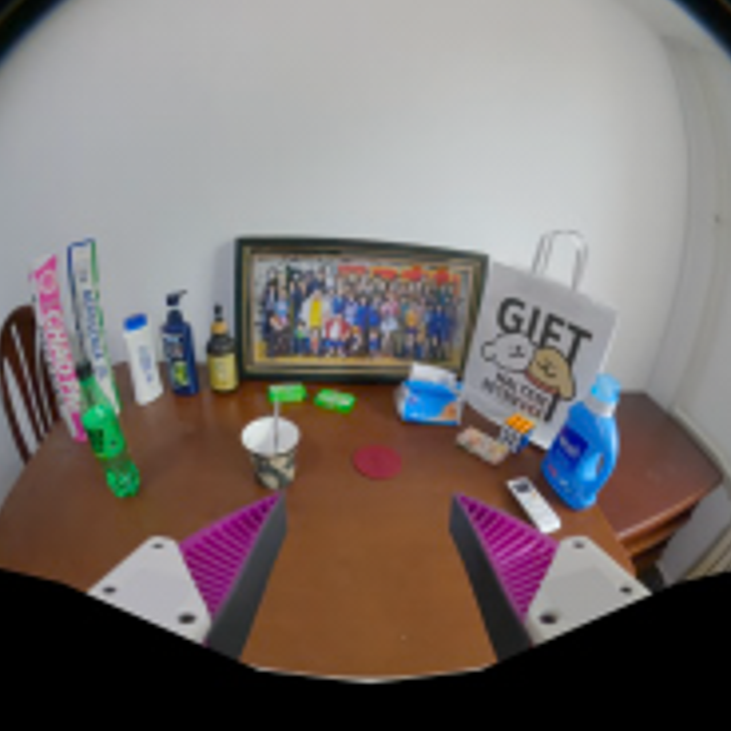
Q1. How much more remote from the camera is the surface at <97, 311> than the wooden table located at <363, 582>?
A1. 0.135 m.

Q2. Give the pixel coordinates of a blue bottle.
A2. <585, 446>

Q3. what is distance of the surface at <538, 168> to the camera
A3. 0.766 m.

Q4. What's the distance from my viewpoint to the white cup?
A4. 0.580 m.

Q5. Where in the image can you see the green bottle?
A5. <109, 446>

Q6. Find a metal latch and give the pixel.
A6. This photo doesn't show any metal latch.

